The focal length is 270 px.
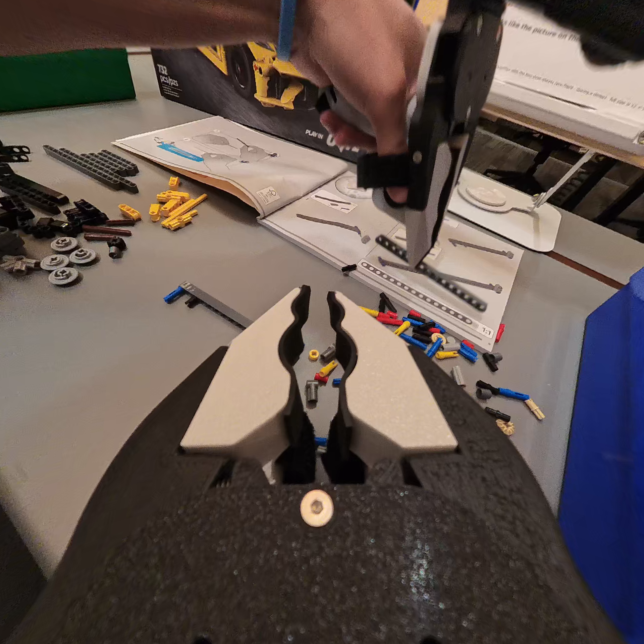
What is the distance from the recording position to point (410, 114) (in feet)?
0.60

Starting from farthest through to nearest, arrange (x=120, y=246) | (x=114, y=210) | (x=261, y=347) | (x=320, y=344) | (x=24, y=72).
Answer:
(x=24, y=72) → (x=114, y=210) → (x=120, y=246) → (x=320, y=344) → (x=261, y=347)

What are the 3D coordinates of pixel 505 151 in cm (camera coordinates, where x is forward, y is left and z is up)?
(262.5, -178.8, 166.0)

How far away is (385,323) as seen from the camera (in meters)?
0.24

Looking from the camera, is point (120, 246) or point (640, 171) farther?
point (640, 171)

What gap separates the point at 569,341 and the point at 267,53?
1.711ft

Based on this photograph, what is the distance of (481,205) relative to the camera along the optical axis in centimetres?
39.8

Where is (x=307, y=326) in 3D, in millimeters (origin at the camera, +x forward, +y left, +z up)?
(229, 12, -4)

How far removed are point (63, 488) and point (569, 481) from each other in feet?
0.98

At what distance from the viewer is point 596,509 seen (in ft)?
0.48

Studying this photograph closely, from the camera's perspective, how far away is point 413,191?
192 millimetres

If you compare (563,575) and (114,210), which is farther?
(114,210)

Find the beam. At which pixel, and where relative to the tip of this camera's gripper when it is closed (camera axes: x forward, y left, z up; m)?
(442, 282), offset (0.132, -0.128, 0.026)

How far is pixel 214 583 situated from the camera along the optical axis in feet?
0.14

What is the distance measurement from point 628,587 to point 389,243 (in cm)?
28.6

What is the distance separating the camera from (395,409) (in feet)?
0.24

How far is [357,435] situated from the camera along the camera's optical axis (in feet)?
0.23

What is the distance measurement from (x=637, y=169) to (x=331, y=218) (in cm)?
381.2
